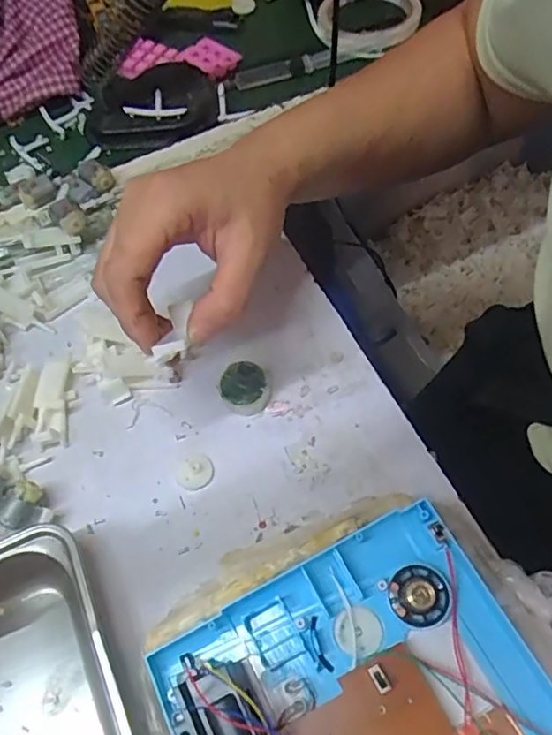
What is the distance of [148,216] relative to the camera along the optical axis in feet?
0.900

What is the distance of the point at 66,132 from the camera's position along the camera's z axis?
531 millimetres

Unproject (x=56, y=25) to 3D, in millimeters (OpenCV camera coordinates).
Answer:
(-207, -321, 553)

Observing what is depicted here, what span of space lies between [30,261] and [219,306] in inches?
9.47

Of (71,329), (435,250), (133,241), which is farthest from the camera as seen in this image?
(435,250)

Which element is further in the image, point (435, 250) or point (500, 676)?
point (435, 250)

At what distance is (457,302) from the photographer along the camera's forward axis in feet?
3.411

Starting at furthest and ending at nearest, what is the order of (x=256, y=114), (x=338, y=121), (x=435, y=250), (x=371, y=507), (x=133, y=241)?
(x=435, y=250)
(x=256, y=114)
(x=338, y=121)
(x=371, y=507)
(x=133, y=241)

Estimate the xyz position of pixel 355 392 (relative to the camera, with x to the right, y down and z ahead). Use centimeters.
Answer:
(5.2, 1.7, 39.3)

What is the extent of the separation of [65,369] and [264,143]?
0.661ft

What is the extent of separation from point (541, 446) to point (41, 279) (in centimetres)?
38.4

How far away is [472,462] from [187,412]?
210mm

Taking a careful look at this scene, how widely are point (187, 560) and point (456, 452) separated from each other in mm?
216

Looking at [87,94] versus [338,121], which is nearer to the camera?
[338,121]

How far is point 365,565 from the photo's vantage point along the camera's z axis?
0.301 meters

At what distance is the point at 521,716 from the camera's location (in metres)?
0.265

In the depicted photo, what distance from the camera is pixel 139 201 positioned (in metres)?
0.280

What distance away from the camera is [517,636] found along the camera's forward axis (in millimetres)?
281

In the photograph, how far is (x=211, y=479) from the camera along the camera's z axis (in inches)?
14.35

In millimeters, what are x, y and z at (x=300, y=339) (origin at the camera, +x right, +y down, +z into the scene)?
(17, -19, 416)

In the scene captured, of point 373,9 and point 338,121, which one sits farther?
point 373,9

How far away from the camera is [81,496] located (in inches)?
14.35

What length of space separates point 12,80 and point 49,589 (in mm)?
455
